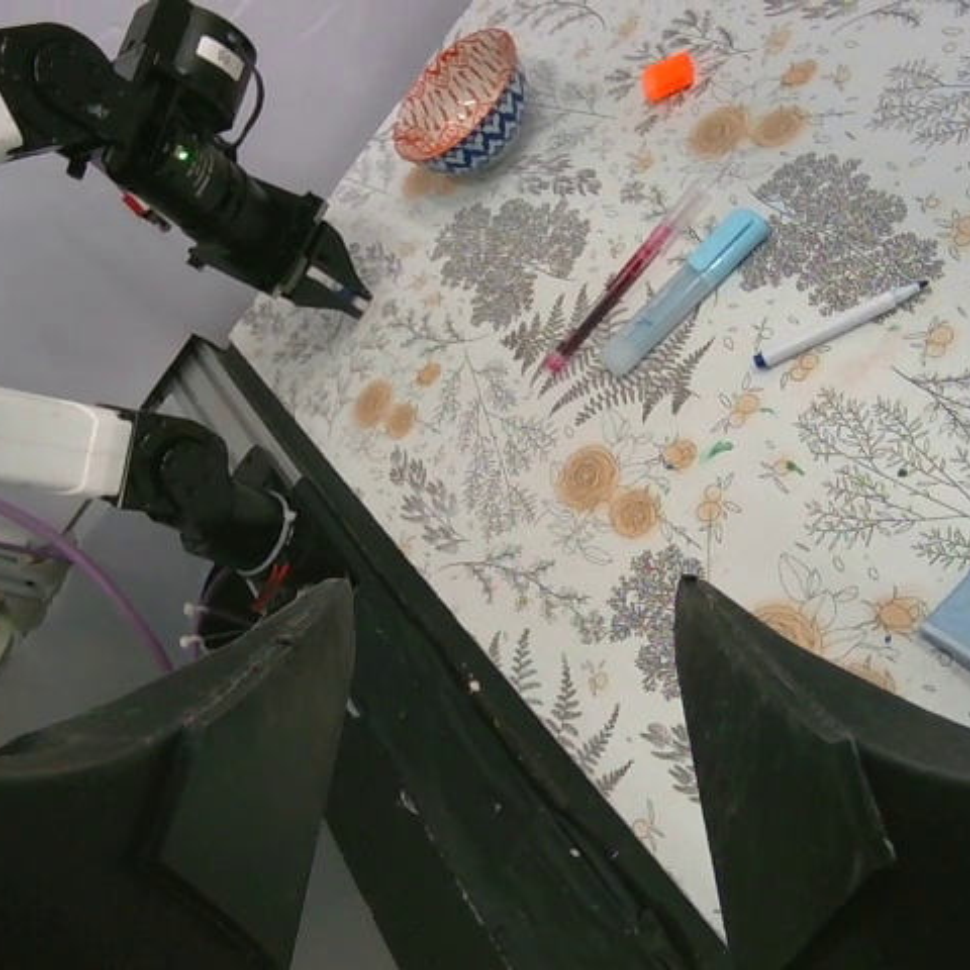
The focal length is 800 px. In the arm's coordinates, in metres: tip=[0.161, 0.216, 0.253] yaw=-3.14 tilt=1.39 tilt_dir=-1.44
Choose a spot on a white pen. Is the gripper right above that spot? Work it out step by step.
White pen: at (900, 294)
Spot straight below the gripper: (855, 764)
Offset right in the picture ≈ 0.063 m
Offset up in the picture ≈ 0.209 m
Picture right, in the arm's axes = (cos(yaw), sin(yaw)) = (cos(-3.14), sin(-3.14)) = (-1.000, -0.002)
Picture up, in the arm's axes = (-sin(yaw), cos(yaw)) = (0.002, -1.000)
Move = offset right × picture right + offset up × picture up = 0.063 × (-1.000, -0.002) + 0.209 × (0.002, -1.000) = (-0.063, -0.209) m
Goal = tip + move = (0.161, 0.216) + (-0.063, -0.209) = (0.098, 0.007) m
Length of the move = √((-0.063)² + (-0.209)²) = 0.218 m
Lined up (within 0.02 m)? 0.218 ≥ 0.02, so no
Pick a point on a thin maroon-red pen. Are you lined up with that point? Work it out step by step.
Thin maroon-red pen: at (694, 201)
Spot straight below the gripper: (855, 764)
Offset right in the picture ≈ -0.029 m
Offset up in the picture ≈ 0.326 m
Picture right, in the arm's axes = (cos(yaw), sin(yaw)) = (cos(-3.14), sin(-3.14)) = (-1.000, -0.002)
Picture up, in the arm's axes = (-sin(yaw), cos(yaw)) = (0.002, -1.000)
Move = offset right × picture right + offset up × picture up = -0.029 × (-1.000, -0.002) + 0.326 × (0.002, -1.000) = (0.030, -0.326) m
Goal = tip + move = (0.161, 0.216) + (0.030, -0.326) = (0.191, -0.110) m
Length of the move = √(0.030² + (-0.326)²) = 0.327 m
Lined up (within 0.02 m)? 0.327 ≥ 0.02, so no
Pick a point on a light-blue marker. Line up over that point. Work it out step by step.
Light-blue marker: at (744, 231)
Spot straight below the gripper: (855, 764)
Offset right in the picture ≈ -0.002 m
Offset up in the picture ≈ 0.280 m
Picture right, in the arm's axes = (cos(yaw), sin(yaw)) = (cos(-3.14), sin(-3.14)) = (-1.000, -0.002)
Picture up, in the arm's axes = (-sin(yaw), cos(yaw)) = (0.002, -1.000)
Move = offset right × picture right + offset up × picture up = -0.002 × (-1.000, -0.002) + 0.280 × (0.002, -1.000) = (0.003, -0.280) m
Goal = tip + move = (0.161, 0.216) + (0.003, -0.280) = (0.164, -0.064) m
Length of the move = √(0.003² + (-0.280)²) = 0.280 m
Lined up before moving (within 0.02 m)? 0.280 ≥ 0.02, so no
